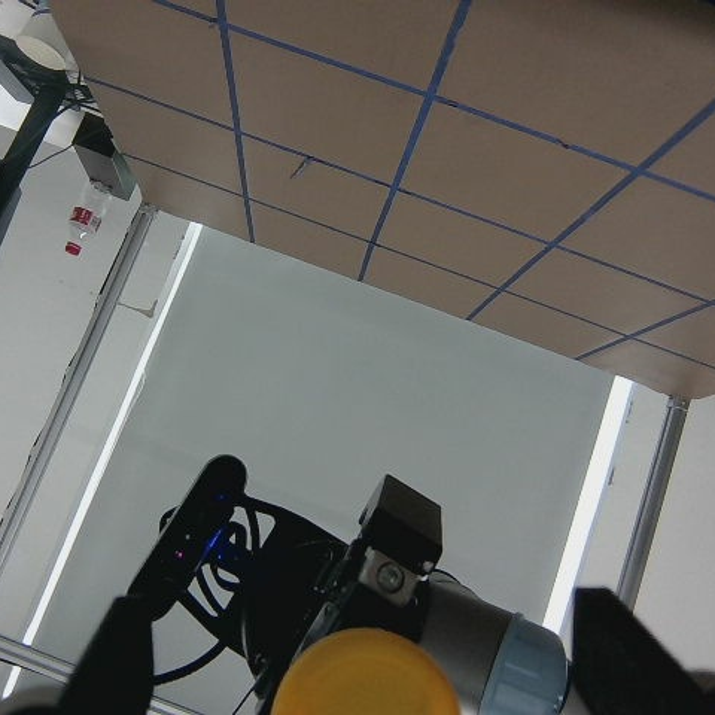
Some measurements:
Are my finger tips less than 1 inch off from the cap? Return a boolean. True
